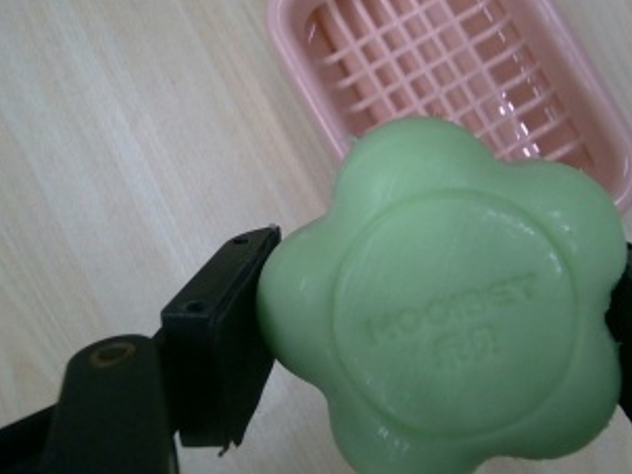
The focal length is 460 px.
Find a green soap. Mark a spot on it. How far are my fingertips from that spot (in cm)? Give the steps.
Where the fingertips would meet: pixel (416, 249), depth: about 11.2 cm
Green soap: pixel (434, 291), depth: about 6.6 cm
Forward = object depth - fingertip depth = 6.6 - 11.2 = -4.6 cm
Right of the fingertips: about -0.1 cm
Down from the fingertips: about 0.3 cm
Total distance = sqrt(forward^2 + right^2 + down^2) = sqrt((-4.6)^2 + (-0.1)^2 + 0.3^2) = 4.6 cm
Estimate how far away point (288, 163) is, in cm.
17.4
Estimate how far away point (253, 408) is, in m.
0.081
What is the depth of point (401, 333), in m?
0.067
